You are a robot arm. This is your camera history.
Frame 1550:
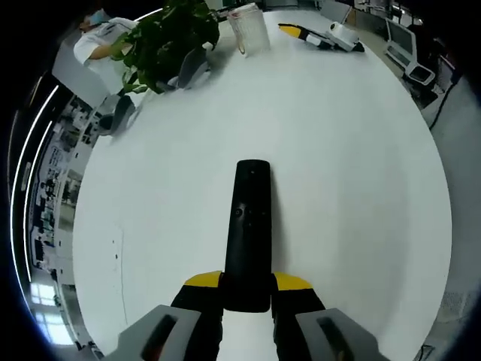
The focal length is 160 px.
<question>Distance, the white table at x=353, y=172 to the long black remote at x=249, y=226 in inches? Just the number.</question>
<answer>5.3</answer>
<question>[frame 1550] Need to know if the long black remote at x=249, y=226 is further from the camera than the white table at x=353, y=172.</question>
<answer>no</answer>
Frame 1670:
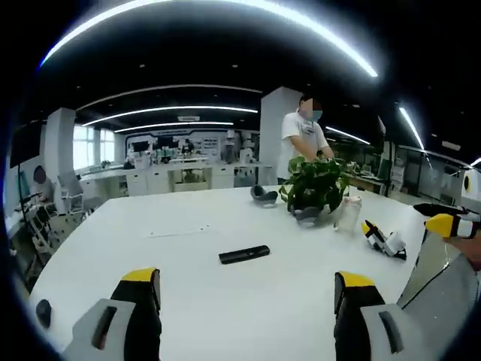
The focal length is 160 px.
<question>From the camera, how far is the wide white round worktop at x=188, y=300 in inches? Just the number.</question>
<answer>10.5</answer>
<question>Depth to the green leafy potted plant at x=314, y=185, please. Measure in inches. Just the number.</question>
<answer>25.8</answer>
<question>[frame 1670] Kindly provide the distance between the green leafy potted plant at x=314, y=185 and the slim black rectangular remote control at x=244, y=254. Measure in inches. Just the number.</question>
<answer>17.0</answer>
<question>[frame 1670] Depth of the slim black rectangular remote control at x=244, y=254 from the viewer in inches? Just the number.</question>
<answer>17.0</answer>
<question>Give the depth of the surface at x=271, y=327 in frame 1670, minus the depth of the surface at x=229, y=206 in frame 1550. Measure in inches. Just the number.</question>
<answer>1.2</answer>
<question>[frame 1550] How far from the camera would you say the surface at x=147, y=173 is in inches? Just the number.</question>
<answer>9.9</answer>
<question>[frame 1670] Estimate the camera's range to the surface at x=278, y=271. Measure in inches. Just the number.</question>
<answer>14.8</answer>
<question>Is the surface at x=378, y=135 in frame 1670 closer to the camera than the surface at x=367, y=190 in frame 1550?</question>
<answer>no</answer>
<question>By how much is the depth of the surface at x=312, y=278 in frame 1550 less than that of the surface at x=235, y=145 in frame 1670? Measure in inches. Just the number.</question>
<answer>123.1</answer>
